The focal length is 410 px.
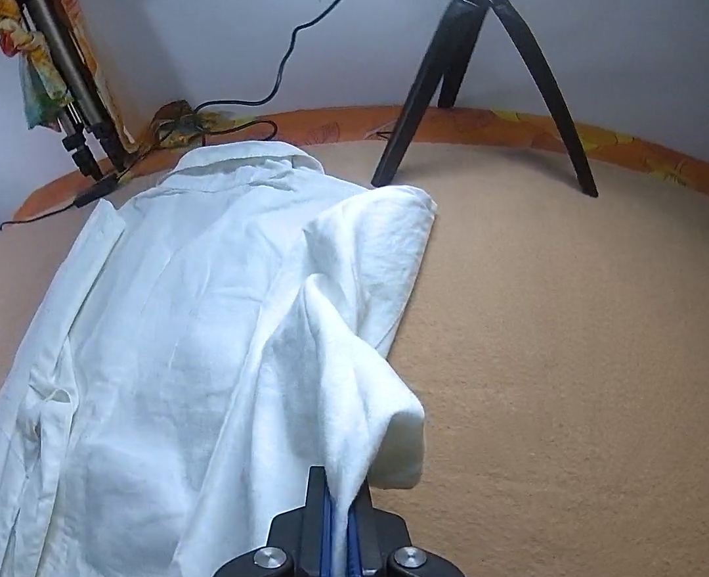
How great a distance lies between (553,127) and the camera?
341 millimetres

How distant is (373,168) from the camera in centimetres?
31.5

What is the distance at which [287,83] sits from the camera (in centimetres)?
39.2

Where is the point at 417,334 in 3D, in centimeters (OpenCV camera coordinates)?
(3.3, 2.4, 21.3)

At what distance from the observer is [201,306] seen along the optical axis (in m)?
0.24

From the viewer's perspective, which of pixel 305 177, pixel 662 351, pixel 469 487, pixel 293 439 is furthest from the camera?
pixel 305 177

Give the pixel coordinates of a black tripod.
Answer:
(459, 51)

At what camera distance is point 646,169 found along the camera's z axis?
0.973ft

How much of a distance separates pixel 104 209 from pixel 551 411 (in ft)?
1.23

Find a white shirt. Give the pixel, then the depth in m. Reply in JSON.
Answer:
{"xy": [142, 343], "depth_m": 0.229}

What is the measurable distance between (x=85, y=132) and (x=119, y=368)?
0.36 meters

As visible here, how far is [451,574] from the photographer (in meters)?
0.07

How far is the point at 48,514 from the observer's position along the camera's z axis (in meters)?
0.16

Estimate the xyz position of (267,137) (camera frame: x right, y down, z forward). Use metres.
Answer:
(-0.084, -0.155, 0.384)

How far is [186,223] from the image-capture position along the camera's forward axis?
0.978ft

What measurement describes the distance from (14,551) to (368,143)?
0.41 meters

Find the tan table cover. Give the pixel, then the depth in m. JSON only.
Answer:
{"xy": [589, 376], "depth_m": 0.184}

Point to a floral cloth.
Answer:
(43,74)

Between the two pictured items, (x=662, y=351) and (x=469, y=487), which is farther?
(x=662, y=351)

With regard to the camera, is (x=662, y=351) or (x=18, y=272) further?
(x=18, y=272)

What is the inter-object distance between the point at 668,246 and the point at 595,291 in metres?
0.10
